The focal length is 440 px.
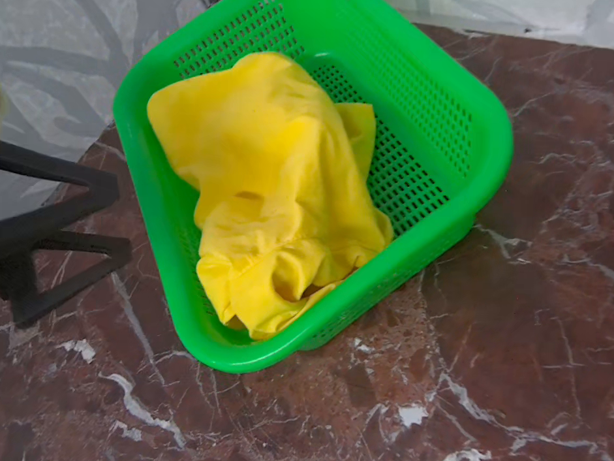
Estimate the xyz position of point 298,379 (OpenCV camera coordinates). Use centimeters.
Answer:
(-0.3, 11.4, 36.8)

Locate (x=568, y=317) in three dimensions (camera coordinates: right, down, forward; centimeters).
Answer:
(19.3, 6.0, 29.1)

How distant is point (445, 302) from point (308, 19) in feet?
1.134

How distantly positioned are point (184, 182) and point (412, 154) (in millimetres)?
215

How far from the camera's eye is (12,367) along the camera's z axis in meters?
0.522

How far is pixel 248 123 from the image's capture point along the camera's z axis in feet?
1.306

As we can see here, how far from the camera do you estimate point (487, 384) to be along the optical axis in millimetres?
297

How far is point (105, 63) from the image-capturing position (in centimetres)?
70.6

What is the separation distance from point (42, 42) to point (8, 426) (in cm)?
43.6

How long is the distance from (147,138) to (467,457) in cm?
37.9

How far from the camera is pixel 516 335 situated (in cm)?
30.3

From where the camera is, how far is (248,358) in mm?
284

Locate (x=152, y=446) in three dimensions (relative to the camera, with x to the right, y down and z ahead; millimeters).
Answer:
(-123, 169, 402)

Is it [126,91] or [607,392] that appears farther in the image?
[126,91]

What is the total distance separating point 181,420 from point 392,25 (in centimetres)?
36.2

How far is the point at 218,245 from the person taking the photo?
31.2cm

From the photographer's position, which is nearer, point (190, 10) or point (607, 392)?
point (607, 392)

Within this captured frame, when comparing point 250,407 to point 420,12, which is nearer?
point 250,407

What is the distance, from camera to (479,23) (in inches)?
18.91

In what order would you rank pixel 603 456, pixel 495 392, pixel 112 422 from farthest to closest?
pixel 112 422
pixel 495 392
pixel 603 456

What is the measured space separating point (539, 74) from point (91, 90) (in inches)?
24.04

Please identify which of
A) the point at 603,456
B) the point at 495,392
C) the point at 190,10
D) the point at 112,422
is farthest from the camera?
the point at 190,10

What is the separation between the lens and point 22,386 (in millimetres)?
503
